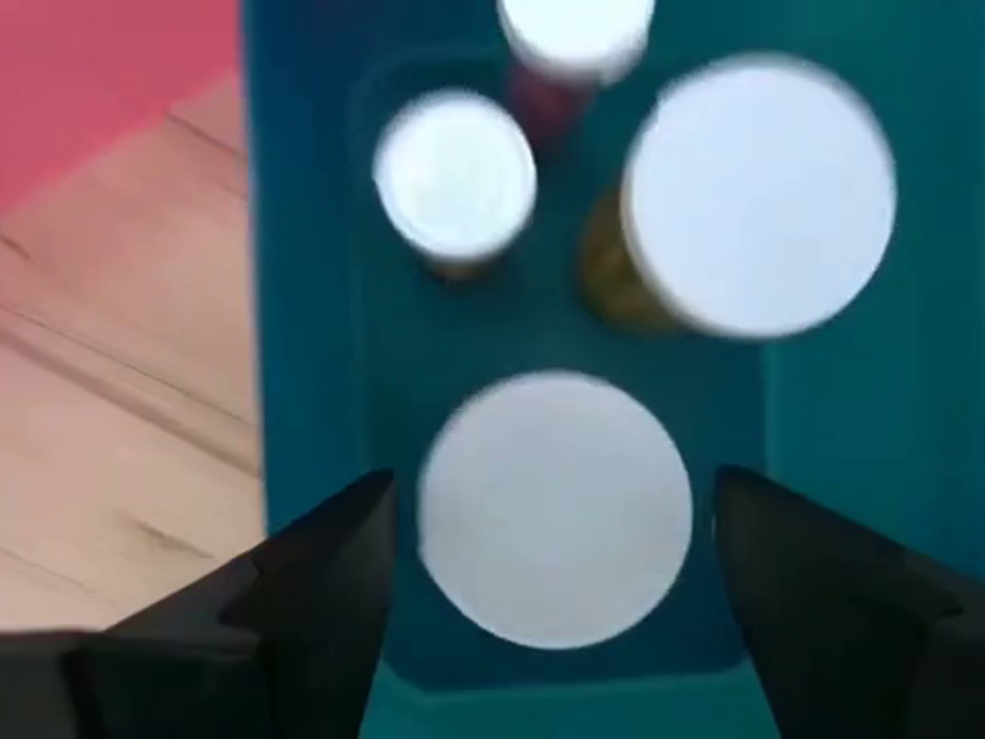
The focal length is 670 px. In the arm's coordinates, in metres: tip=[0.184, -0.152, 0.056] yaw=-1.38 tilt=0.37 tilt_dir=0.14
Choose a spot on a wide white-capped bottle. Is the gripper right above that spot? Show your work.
Wide white-capped bottle: at (555, 506)
Where the gripper would land: (543, 485)
Error right in the picture: about 0.002 m
Error up in the picture: about -0.004 m
Picture right, in the arm's axes = (cos(yaw), sin(yaw)) = (cos(-1.38), sin(-1.38)) = (0.190, -0.982)
Picture up, in the arm's axes = (-sin(yaw), cos(yaw)) = (0.982, 0.190)
Move = error right * picture right + error up * picture up = 0.002 * (0.190, -0.982) + (-0.004) * (0.982, 0.190) = (-0.004, -0.003) m
Target = tip + move = (0.184, -0.152) + (-0.004, -0.003) = (0.180, -0.155) m
Length of the move = sqrt((-0.004)^2 + (-0.003)^2) = 0.005 m
Lined up (within 0.02 m)? 0.005 < 0.02, so yes
